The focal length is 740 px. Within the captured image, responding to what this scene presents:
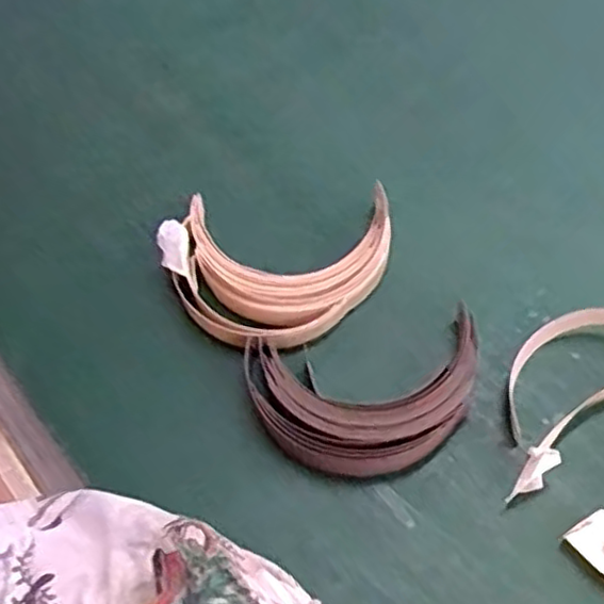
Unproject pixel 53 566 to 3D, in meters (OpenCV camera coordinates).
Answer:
(-0.113, 0.123, 0.345)

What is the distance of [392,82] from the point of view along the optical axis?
724 mm

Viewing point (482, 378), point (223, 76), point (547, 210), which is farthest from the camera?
point (223, 76)

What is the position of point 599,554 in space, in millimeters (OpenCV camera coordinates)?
(193, 163, 444)

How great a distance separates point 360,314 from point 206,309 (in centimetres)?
12.0

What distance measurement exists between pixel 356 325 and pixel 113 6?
1.888ft

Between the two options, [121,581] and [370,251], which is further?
[370,251]

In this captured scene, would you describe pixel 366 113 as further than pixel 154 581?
Yes

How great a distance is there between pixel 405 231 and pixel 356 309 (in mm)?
89

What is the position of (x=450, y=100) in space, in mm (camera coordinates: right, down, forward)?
(144, -190, 717)

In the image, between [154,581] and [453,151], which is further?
[453,151]

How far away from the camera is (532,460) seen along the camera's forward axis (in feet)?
1.58

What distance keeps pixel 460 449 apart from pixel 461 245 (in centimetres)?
19.9

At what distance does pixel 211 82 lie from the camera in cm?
73.8

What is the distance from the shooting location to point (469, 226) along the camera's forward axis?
2.112 feet

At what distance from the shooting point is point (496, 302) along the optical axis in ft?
1.94

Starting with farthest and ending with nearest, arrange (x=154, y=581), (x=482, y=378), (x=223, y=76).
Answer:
(x=223, y=76) > (x=482, y=378) > (x=154, y=581)

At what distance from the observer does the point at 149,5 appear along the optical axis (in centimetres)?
97.6

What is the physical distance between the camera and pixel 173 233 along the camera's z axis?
0.58 meters

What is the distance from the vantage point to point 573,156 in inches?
26.38

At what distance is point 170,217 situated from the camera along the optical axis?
601mm

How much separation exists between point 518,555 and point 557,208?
1.046 feet

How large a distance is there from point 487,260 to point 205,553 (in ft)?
1.29
